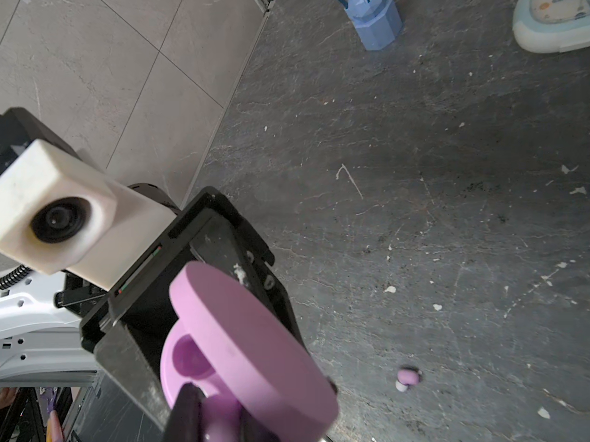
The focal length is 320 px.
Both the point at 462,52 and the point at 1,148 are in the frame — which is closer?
the point at 1,148

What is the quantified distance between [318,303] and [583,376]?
255 mm

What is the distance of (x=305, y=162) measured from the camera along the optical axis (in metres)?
0.577

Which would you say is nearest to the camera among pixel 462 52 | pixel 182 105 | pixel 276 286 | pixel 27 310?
pixel 276 286

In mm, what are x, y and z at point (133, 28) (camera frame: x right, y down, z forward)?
(-339, -383, 606)

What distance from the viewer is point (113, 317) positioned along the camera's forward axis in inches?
5.16

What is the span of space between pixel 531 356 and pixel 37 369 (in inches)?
20.67

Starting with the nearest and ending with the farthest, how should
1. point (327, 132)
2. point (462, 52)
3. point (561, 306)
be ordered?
point (561, 306), point (462, 52), point (327, 132)

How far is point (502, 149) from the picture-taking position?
1.428 feet

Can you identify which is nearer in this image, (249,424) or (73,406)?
(249,424)

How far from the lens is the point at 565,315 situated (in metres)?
0.365

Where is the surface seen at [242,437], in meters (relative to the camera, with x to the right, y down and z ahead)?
(-0.013, 0.047, 0.073)

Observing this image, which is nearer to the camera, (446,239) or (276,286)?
(276,286)

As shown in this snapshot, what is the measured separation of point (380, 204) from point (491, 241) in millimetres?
129

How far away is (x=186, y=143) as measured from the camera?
0.772 metres

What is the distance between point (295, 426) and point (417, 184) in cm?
43.1

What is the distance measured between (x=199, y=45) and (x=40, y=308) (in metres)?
0.684

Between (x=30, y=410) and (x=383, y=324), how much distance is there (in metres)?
1.108

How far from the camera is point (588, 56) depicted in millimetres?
426

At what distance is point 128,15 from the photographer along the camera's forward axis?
0.591 m

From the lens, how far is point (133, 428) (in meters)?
0.580

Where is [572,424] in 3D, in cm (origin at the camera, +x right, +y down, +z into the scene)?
(23.1, 16.4, 34.0)

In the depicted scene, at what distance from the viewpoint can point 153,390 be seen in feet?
0.367
